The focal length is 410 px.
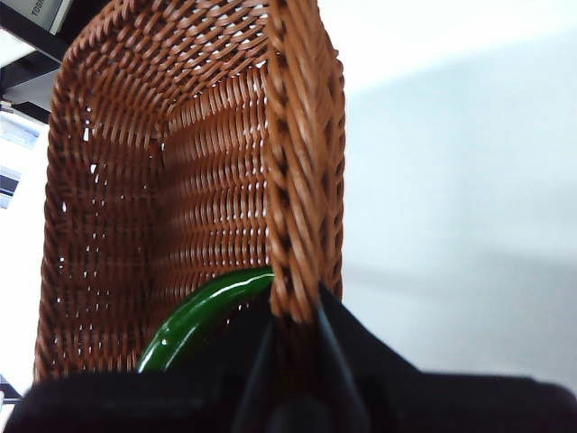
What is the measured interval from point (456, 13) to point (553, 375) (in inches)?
11.09

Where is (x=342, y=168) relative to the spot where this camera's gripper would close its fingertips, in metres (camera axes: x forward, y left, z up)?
(0.013, -0.017, 0.043)

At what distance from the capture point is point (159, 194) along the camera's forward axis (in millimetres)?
269

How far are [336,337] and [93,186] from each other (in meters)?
0.209

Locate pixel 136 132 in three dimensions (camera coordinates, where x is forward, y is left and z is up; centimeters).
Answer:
(26.6, 10.4, 5.4)

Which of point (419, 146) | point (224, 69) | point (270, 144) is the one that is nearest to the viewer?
point (270, 144)

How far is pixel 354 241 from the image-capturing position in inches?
12.85

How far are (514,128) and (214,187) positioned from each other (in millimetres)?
208

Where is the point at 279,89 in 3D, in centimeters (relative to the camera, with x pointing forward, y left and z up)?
(11.6, 0.5, 3.6)

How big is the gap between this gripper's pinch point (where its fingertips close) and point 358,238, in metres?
0.198

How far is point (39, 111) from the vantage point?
81.0 cm

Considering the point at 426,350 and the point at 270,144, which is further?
the point at 426,350

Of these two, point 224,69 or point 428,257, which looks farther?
point 428,257

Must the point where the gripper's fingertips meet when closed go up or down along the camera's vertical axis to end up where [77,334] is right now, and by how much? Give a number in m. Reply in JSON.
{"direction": "down", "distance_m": 0.040}

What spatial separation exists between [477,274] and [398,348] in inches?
2.86

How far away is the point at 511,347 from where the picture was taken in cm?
24.1

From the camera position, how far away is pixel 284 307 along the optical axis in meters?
0.108

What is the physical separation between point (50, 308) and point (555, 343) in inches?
11.00

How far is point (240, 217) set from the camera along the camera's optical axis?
0.220 meters

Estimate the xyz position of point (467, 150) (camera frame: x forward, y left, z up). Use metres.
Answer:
(0.296, -0.125, 0.047)

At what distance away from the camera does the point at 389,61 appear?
0.365 metres

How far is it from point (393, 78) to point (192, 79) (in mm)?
189

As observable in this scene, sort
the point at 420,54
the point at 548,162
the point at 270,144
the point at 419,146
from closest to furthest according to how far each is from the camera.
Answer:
the point at 270,144 → the point at 548,162 → the point at 419,146 → the point at 420,54

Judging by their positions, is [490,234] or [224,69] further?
[490,234]

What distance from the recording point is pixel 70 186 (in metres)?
0.239

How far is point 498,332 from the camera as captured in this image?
0.813 feet

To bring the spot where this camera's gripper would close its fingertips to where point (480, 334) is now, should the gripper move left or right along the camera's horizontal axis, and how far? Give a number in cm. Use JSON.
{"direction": "right", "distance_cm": 11.4}
